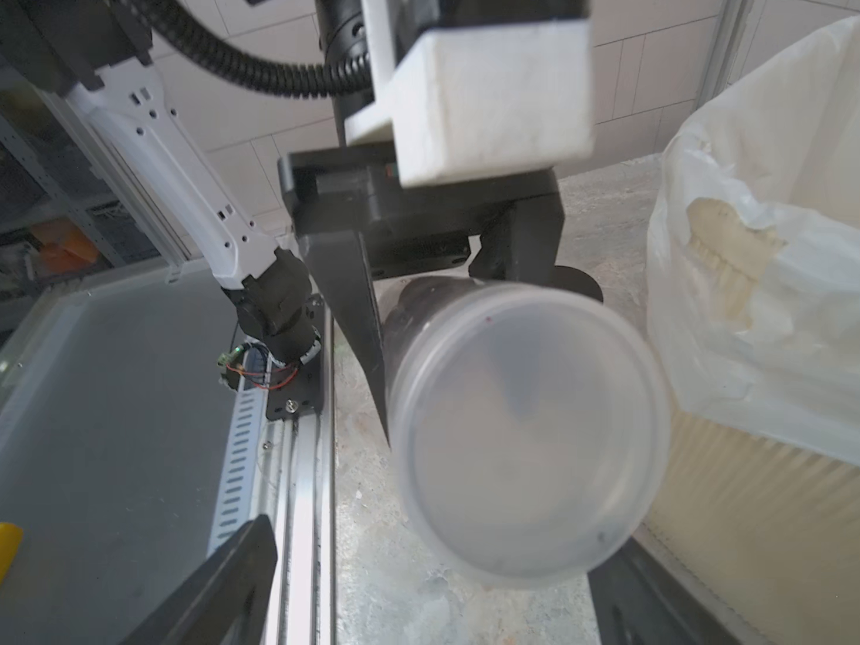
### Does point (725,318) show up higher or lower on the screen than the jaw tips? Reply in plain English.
In the 2D image, point (725,318) appears higher than the jaw tips.

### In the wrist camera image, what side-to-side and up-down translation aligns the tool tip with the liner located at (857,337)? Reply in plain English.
Move the gripper 12.5 cm to the right and 3.1 cm up.

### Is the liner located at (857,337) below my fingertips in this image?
No.

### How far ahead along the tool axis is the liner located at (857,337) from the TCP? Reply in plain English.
It's 3.9 cm.

